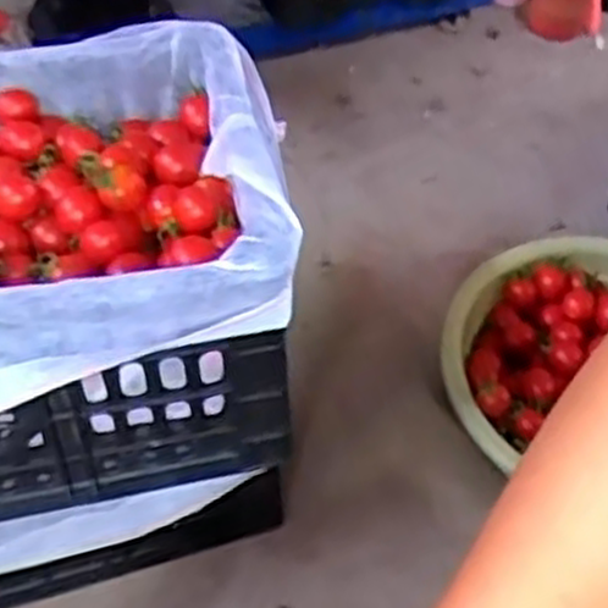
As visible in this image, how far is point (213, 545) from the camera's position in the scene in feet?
2.542

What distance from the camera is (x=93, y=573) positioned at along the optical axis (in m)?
0.758

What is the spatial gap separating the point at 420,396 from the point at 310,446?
0.106 meters

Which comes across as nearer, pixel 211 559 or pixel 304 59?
pixel 211 559

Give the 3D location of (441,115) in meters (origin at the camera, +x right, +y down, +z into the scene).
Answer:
(0.163, -0.224, 1.124)

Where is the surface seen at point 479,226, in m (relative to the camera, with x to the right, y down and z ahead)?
(0.186, -0.082, 1.008)

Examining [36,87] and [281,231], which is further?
[36,87]

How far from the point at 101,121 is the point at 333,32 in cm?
55.6

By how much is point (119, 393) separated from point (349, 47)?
733 mm

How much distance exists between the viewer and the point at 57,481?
0.591 metres

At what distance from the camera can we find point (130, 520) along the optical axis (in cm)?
67.3

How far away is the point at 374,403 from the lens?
2.738 ft

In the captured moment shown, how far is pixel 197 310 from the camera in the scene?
0.495m

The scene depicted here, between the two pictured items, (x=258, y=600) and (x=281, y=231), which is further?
(x=258, y=600)

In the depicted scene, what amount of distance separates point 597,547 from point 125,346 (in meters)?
0.268

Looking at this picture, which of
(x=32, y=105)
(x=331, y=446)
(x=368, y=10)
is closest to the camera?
(x=32, y=105)

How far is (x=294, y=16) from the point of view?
3.597ft

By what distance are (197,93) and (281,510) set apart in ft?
1.118

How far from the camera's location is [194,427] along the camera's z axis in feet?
1.951

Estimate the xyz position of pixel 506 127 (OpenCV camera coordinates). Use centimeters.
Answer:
(23.6, -20.6, 109.9)

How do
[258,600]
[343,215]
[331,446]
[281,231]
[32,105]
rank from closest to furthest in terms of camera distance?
[281,231] → [32,105] → [258,600] → [331,446] → [343,215]

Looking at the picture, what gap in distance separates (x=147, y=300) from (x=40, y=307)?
0.049 m

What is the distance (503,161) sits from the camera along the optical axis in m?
1.076
